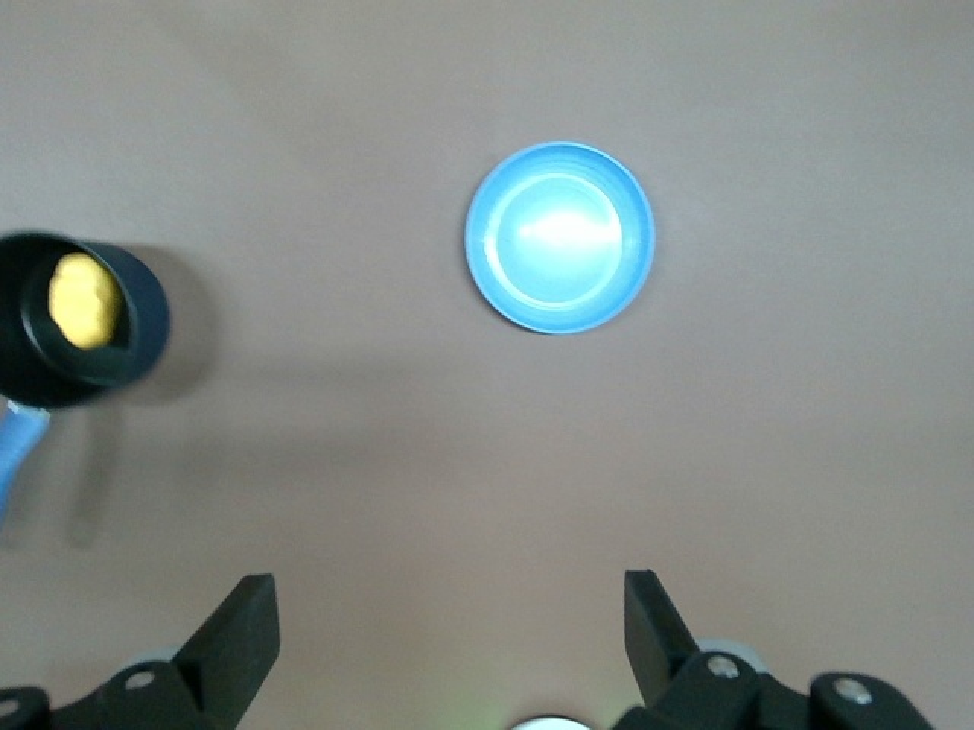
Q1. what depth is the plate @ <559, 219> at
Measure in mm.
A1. approximately 629 mm

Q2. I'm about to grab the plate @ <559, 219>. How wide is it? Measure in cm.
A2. approximately 19.8 cm

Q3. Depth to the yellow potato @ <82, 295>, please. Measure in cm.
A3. approximately 57.6 cm

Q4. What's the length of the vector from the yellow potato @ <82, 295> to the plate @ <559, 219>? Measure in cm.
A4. approximately 48.7 cm

